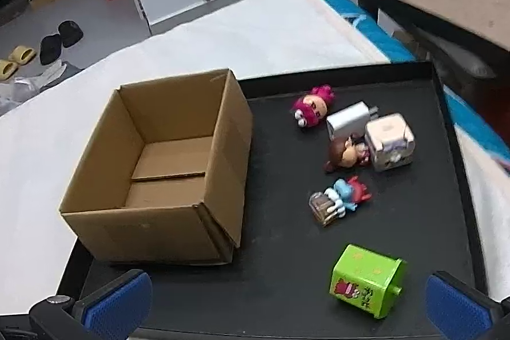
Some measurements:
required jaw opening for the beige cube toy at [390, 140] (cm): 4.9
width of the green cube toy at [365, 279] (cm): 6.0
the pink figurine at [314, 103] vs the green cube toy at [365, 279] farther: pink figurine
the pink figurine at [314, 103] → the beige cube toy at [390, 140] length (cm): 11.9
real distance the black tray at [270, 297] to the green cube toy at [365, 279] (cm): 10.6
